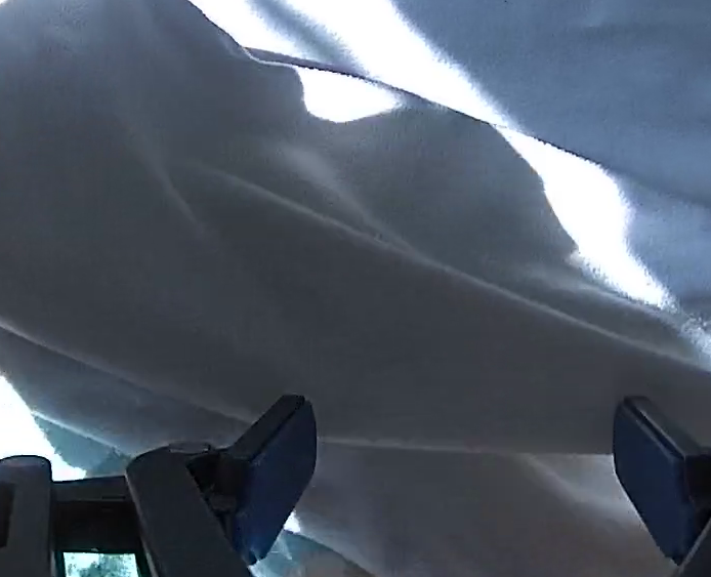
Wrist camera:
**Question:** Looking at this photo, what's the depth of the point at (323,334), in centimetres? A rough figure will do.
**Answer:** Looks like 17 cm.

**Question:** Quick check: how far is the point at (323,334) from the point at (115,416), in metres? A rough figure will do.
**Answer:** Around 0.05 m.

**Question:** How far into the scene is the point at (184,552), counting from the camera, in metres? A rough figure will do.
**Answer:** The camera is 0.08 m from the point at (184,552).

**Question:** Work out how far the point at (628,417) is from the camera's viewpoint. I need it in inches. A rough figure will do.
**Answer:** The camera is 5 in from the point at (628,417).

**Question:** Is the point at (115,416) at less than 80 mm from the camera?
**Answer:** No

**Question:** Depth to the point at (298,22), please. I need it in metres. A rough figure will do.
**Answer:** Its depth is about 0.24 m.

